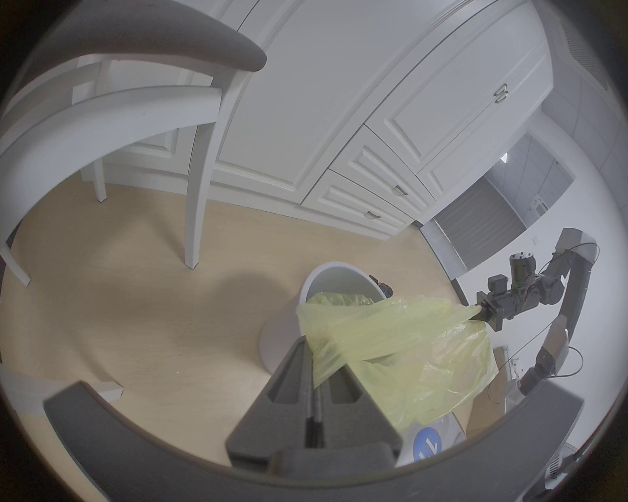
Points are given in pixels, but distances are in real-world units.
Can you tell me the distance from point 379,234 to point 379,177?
0.510 metres

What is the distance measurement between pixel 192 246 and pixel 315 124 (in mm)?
430

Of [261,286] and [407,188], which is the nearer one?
[261,286]

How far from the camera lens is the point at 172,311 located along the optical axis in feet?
0.934

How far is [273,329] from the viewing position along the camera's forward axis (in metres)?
0.302

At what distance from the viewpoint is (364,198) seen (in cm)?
71.0

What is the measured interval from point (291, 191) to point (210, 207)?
0.285 metres

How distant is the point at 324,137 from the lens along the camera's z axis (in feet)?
1.423

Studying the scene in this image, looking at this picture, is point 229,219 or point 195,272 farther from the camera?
point 229,219

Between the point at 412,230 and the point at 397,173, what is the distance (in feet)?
5.570

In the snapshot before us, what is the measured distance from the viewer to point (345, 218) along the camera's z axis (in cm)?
80.0

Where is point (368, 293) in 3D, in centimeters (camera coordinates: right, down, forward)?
(11.6, 9.0, 34.5)

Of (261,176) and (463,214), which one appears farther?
(463,214)

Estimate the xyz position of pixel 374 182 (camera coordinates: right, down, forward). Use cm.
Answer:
(24.5, -28.1, 63.6)

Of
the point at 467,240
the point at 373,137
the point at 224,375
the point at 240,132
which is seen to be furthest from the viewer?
the point at 467,240

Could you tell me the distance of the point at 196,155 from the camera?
174 millimetres

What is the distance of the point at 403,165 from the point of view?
0.590 metres

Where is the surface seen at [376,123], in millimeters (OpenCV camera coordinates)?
(189, -389, 421)

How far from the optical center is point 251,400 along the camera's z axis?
272 millimetres

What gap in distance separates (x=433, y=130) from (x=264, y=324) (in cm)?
85.7

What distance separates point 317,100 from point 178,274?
1.792ft

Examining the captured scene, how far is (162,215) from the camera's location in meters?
0.379

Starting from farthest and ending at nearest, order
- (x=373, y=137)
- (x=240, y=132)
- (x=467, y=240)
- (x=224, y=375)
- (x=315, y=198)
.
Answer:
1. (x=467, y=240)
2. (x=315, y=198)
3. (x=373, y=137)
4. (x=240, y=132)
5. (x=224, y=375)
